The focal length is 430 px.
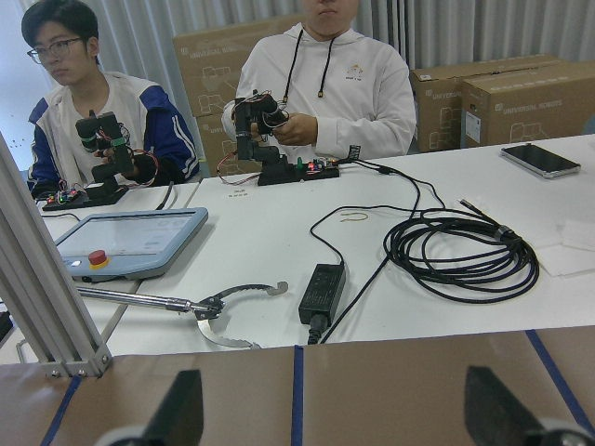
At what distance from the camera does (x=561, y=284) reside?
1.974ft

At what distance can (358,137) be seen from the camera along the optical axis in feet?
3.983

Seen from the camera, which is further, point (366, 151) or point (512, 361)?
point (366, 151)

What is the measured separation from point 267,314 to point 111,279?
1.026 ft

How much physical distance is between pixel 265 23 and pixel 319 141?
1725 millimetres

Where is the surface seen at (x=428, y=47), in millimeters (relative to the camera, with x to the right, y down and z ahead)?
(900, -1227, 3023)

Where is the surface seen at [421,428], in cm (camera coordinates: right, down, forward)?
(10.4, 17.5, 36.7)

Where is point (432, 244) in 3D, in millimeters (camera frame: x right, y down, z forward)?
(222, 36, 720)

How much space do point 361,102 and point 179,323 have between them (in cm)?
88.0

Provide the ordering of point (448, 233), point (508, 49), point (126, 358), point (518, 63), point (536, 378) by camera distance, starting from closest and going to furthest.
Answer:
point (536, 378)
point (126, 358)
point (448, 233)
point (518, 63)
point (508, 49)

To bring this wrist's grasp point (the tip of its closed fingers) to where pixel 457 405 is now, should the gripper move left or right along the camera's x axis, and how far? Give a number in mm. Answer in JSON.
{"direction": "right", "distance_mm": 128}

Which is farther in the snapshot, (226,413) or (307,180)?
(307,180)

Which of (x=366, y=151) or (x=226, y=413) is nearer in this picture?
(x=226, y=413)

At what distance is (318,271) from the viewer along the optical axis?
0.659 m

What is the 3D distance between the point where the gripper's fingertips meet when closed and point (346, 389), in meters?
0.273

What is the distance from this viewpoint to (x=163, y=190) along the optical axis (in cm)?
109.2

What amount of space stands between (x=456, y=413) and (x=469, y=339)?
0.091 metres

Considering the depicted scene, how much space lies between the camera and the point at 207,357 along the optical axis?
0.472 m

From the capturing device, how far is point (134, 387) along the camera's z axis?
1.473ft

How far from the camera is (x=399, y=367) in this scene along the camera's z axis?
0.425m

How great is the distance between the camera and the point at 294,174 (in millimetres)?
1042

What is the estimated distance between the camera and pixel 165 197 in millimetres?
1040

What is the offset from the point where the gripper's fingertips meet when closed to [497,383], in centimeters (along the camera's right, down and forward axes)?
(4.8, -0.9, -3.0)

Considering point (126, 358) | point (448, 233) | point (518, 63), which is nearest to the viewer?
point (126, 358)

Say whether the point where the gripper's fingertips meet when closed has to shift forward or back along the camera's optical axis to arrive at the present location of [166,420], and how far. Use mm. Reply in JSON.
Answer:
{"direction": "back", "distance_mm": 47}

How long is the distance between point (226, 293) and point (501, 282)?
407 millimetres

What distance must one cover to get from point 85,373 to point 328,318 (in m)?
0.297
